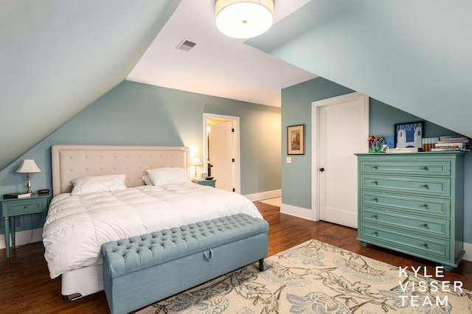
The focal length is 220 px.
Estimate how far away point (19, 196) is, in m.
2.846
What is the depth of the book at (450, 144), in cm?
229.1
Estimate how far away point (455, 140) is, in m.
2.312
